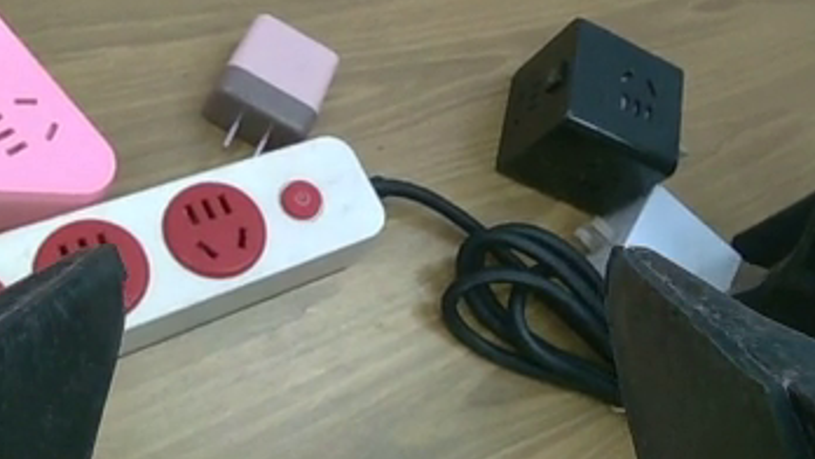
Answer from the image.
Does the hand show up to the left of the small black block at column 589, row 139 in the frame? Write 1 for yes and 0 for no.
1
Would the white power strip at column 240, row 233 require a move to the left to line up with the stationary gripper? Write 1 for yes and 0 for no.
0
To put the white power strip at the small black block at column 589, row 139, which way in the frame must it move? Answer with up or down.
up
